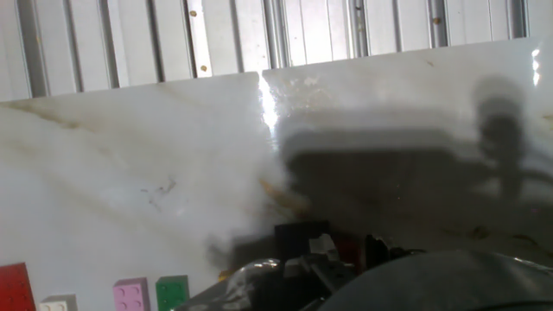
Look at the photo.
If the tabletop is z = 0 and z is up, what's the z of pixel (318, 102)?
about 0.0 centimetres

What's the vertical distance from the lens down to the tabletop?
about 22.5 centimetres

